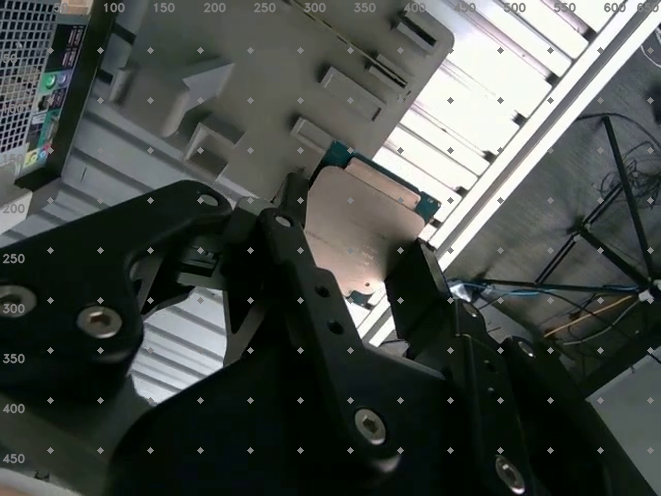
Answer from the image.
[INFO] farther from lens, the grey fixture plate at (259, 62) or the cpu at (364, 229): grey fixture plate
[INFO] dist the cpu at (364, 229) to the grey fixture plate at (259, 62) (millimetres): 248
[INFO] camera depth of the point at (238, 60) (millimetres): 332
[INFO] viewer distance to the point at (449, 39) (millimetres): 319
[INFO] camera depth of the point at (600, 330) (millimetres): 1500
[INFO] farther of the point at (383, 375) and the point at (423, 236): point at (423, 236)
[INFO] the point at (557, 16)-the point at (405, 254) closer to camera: point at (405, 254)
